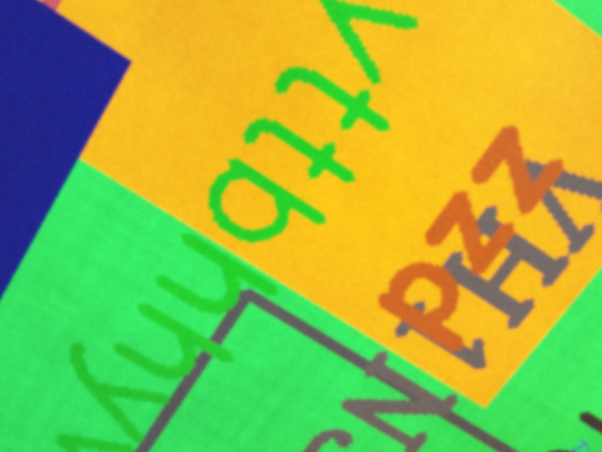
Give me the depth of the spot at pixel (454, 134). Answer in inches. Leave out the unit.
4.8
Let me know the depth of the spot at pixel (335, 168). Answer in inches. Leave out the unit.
4.9
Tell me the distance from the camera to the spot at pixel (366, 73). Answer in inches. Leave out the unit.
4.7
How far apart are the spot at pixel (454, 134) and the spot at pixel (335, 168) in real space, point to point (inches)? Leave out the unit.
0.8
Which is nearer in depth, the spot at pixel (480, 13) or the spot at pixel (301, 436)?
spot at pixel (480, 13)
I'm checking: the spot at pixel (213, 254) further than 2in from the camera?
yes
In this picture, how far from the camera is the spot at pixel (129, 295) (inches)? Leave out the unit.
5.3
